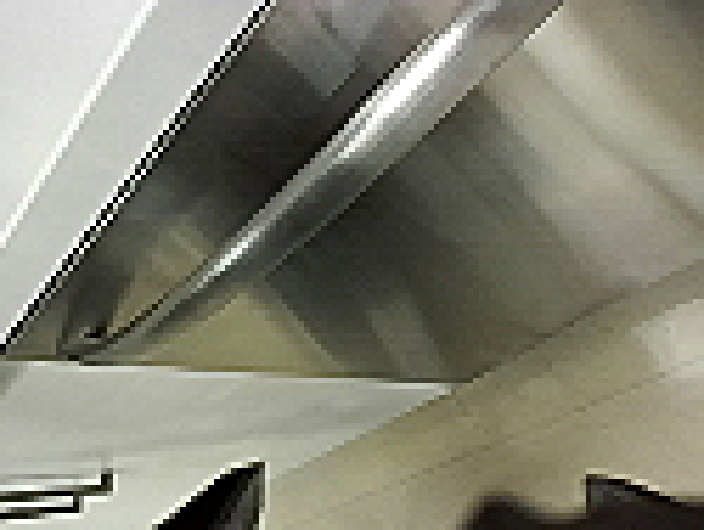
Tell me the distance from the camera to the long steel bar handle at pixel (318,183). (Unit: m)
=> 0.226 metres
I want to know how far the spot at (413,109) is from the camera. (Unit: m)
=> 0.203 metres
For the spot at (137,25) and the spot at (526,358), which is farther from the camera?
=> The spot at (526,358)
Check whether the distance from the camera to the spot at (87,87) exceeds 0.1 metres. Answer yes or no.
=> Yes
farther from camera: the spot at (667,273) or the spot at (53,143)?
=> The spot at (667,273)
